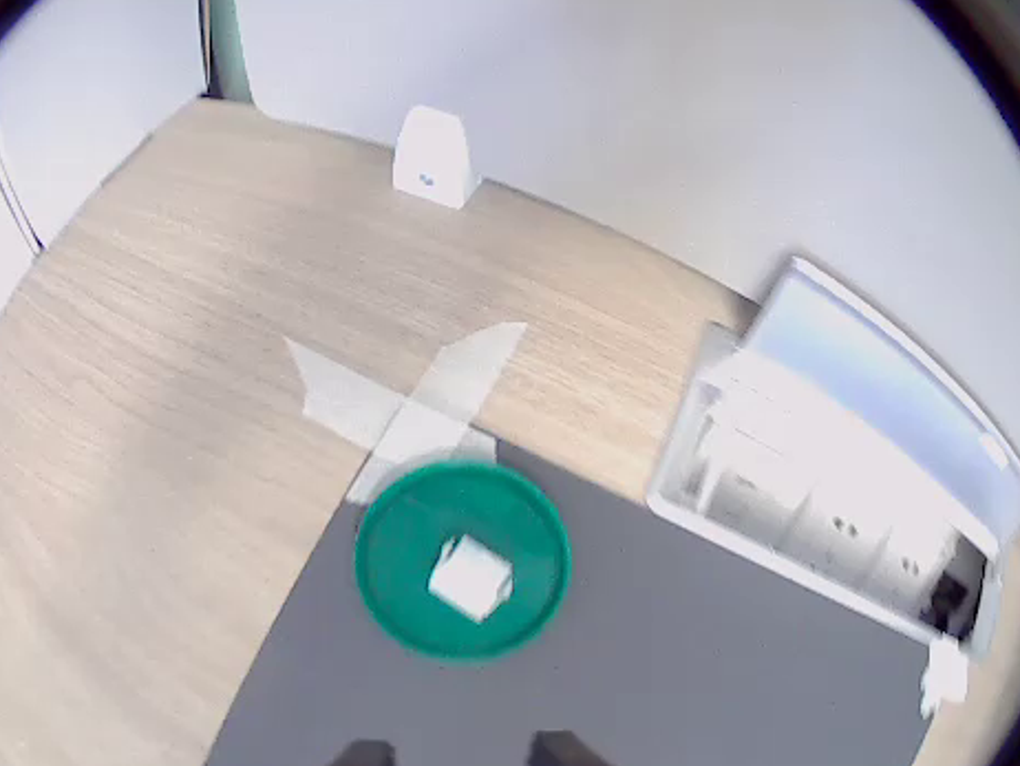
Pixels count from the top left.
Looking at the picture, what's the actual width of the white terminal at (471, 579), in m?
about 0.029 m
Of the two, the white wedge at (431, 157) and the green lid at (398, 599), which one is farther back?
the white wedge
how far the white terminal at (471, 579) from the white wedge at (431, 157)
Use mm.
about 214 mm
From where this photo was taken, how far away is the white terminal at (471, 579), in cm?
about 23.9 cm
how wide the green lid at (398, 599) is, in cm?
about 8.7 cm
